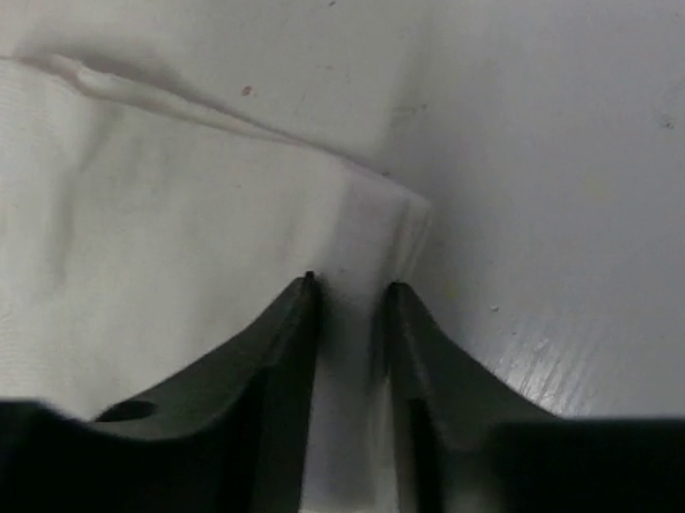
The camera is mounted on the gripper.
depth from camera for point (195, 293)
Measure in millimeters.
Somewhere near 155 millimeters.
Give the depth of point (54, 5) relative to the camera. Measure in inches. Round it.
6 inches.
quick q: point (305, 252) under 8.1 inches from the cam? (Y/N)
Y
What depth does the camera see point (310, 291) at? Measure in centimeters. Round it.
That's 14 centimeters.
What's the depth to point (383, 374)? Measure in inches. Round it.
Somewhere near 6 inches.
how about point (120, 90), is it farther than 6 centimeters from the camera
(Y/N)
Y
